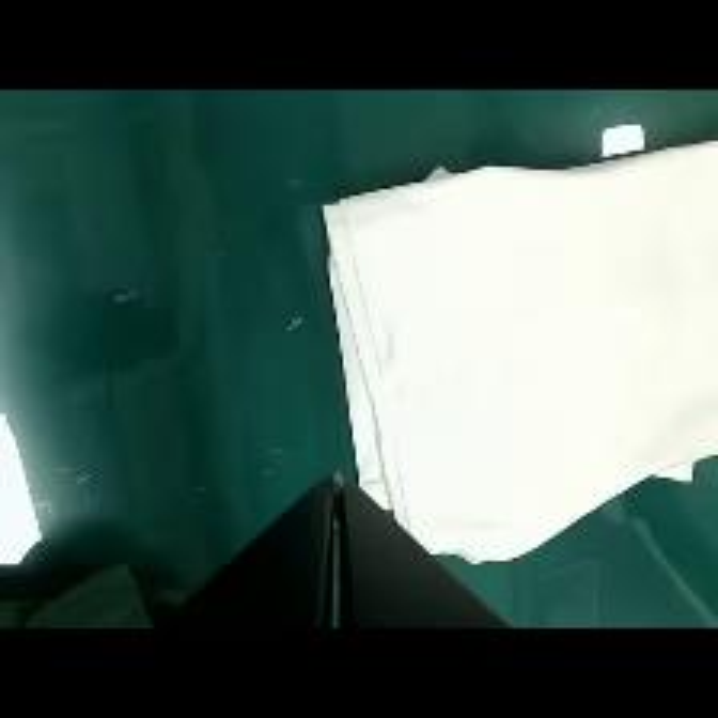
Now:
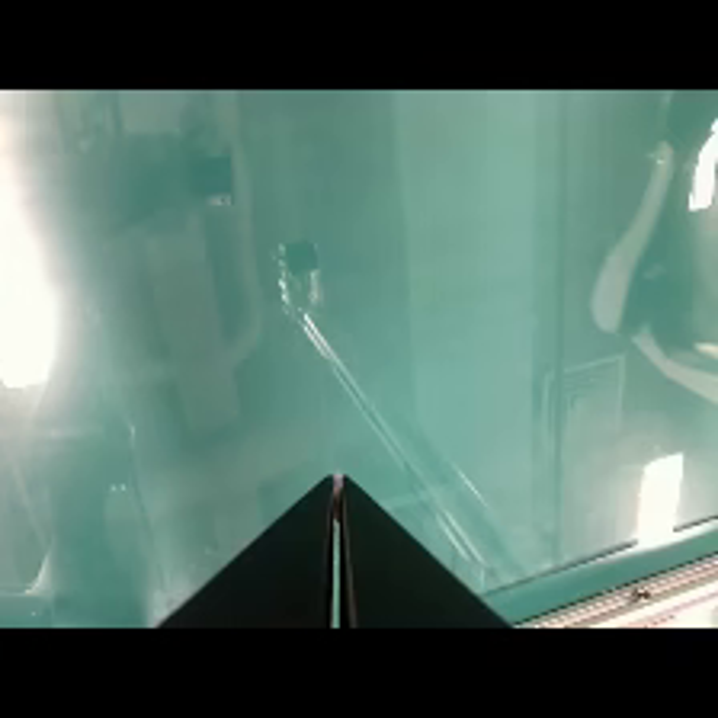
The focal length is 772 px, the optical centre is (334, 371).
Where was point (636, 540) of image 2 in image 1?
out of view
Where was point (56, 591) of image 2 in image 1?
out of view
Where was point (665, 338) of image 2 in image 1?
out of view
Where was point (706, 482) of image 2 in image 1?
out of view
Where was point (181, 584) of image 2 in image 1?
out of view
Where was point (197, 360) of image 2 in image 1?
out of view
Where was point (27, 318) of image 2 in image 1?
out of view
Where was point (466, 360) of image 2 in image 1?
out of view
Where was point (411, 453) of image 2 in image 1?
out of view
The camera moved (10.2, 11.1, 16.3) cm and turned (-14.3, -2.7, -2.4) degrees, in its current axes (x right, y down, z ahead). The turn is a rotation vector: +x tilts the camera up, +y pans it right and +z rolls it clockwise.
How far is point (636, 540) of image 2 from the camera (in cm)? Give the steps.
Same point in image 1: out of view, so can't triangulate
Depth by eye ≈ 42.8 cm
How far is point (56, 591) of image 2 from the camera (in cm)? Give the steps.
Same point in image 1: out of view, so can't triangulate
Depth by eye ≈ 33.7 cm
